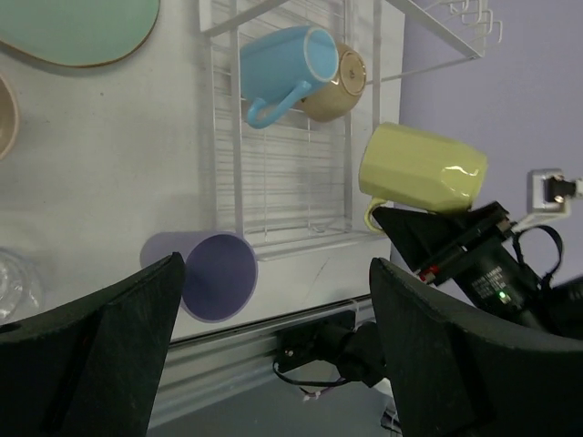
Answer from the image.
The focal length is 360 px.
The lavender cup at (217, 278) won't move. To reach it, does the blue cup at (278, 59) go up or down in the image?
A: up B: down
B

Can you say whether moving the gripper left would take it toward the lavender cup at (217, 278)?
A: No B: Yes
B

